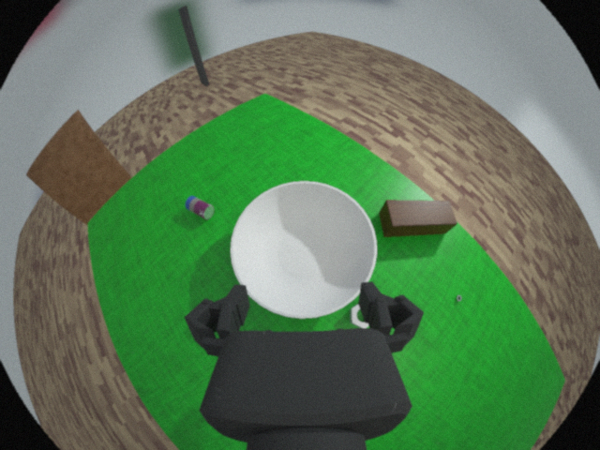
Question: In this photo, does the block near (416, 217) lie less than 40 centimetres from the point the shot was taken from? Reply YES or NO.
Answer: YES

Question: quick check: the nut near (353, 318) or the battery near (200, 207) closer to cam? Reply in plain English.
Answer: Of the nut near (353, 318) and the battery near (200, 207), the camera is closer to the nut.

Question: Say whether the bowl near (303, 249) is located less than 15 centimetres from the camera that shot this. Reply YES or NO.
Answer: NO

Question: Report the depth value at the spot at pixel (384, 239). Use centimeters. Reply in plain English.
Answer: The depth at the spot at pixel (384, 239) is 30.0 centimetres.

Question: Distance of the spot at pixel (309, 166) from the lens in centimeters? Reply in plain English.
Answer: The spot at pixel (309, 166) is at a depth of 37.1 centimetres.

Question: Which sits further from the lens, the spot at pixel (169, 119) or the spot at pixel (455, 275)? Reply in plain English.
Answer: Of the spot at pixel (455, 275) and the spot at pixel (169, 119), the more remote from the camera is the spot at pixel (169, 119).

